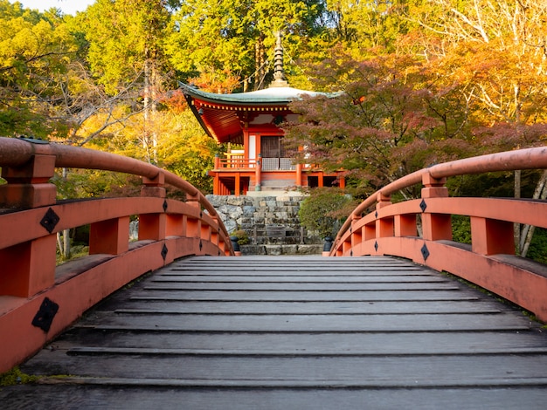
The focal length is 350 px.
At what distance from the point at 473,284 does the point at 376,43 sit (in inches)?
731

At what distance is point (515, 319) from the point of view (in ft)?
6.03

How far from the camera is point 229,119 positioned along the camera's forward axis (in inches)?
597

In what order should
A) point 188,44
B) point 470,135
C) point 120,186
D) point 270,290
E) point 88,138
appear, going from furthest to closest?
point 188,44 → point 120,186 → point 88,138 → point 470,135 → point 270,290

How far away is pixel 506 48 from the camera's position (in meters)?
6.09

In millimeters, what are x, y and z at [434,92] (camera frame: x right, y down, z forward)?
(3064, -2134, 6578)

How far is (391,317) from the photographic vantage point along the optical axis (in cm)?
189

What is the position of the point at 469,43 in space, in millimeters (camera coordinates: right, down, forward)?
(3585, -2962, 6324)

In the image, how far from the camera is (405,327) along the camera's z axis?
5.73ft

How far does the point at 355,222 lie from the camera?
588 centimetres

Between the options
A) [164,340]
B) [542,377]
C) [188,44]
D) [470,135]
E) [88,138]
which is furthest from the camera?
[188,44]

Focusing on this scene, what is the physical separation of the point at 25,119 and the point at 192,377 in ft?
12.5

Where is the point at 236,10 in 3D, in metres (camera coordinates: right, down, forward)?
(-2.34, -12.31, 21.81)

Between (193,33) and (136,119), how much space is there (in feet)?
28.9

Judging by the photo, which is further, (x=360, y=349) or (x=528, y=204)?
(x=528, y=204)

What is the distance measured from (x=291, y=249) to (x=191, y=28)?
57.2ft

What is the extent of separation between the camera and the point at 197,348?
1517mm

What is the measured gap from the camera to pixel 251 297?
220 centimetres

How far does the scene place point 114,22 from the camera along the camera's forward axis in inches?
838

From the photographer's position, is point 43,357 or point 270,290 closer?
point 43,357

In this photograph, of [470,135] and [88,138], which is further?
[88,138]

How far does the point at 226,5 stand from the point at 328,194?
723 inches

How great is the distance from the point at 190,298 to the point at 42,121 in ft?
11.6
